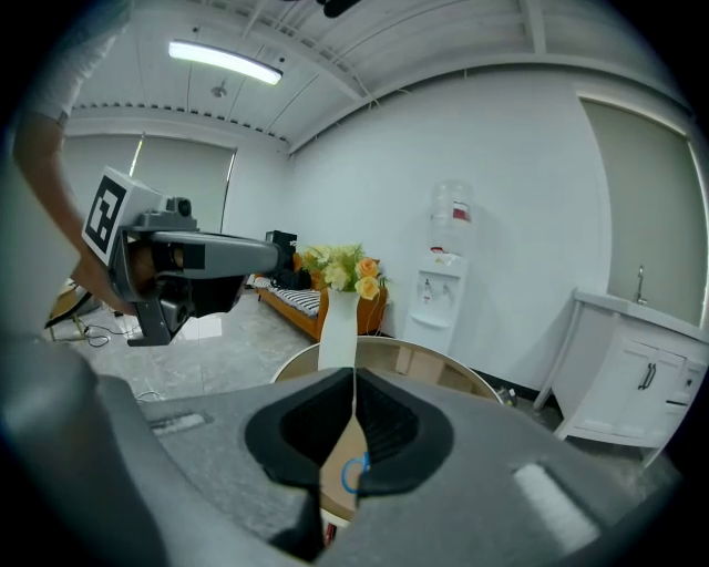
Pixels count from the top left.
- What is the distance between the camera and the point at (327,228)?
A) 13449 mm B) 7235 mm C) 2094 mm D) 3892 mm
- C
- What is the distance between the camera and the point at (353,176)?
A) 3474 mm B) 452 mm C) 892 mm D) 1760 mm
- D
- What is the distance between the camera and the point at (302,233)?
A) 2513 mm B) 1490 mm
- A
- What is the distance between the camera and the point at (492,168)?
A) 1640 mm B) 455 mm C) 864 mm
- C
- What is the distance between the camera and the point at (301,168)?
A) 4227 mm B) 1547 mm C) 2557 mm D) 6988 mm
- C
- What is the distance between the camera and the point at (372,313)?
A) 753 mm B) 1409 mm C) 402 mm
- B
